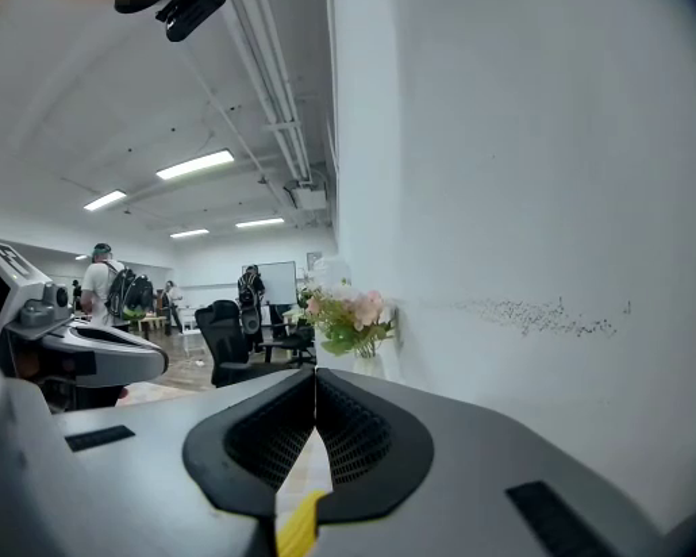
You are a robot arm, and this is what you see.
Camera-to-pixel [215, 381] range? A rough figure will do. Tell me briefly.
139 cm, roughly.
Camera-to-pixel [426, 223] range? A rough figure will do. Tell me briefly.
23 cm, roughly.
Camera-to-pixel [247, 112] range? A rough figure will do. Tell me briefly.
206 cm, roughly.
Camera-to-pixel [365, 89] range? A rough figure will do. Tell me briefly.
38 cm, roughly.
Camera-to-pixel [343, 292] range? A rough figure will do. Tell me briefly.
32 cm, roughly.
